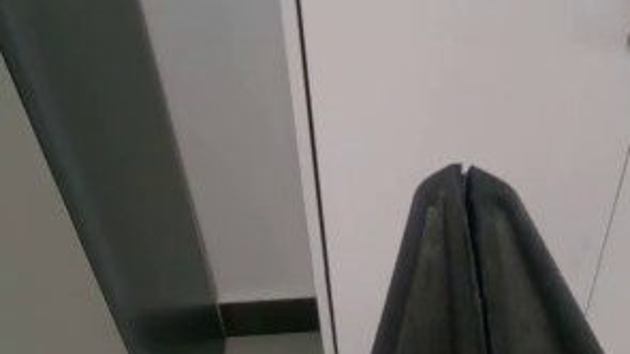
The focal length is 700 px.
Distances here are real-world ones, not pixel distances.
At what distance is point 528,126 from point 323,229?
0.558 ft

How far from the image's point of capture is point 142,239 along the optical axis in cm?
65.4

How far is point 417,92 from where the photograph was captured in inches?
18.10

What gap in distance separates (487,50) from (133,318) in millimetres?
379

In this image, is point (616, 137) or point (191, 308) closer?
point (616, 137)

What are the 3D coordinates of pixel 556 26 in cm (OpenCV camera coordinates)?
(15.2, -9.5, 42.9)

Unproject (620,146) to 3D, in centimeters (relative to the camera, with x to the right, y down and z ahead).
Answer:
(22.2, -2.3, 48.6)

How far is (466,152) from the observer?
48.6 centimetres

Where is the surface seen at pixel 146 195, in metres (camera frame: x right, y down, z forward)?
(-0.154, 0.018, 0.676)

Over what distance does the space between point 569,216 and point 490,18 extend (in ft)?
0.615

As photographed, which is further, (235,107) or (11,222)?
(235,107)

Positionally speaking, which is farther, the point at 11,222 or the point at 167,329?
the point at 167,329

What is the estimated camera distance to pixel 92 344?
615mm

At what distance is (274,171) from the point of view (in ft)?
2.681

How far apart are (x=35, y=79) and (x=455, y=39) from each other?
0.867 ft

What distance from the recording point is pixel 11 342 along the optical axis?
1.999 ft

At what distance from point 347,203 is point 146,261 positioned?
238mm

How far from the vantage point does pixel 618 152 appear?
0.490m

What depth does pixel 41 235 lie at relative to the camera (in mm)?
536

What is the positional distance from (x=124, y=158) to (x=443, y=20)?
318mm

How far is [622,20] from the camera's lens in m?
0.427
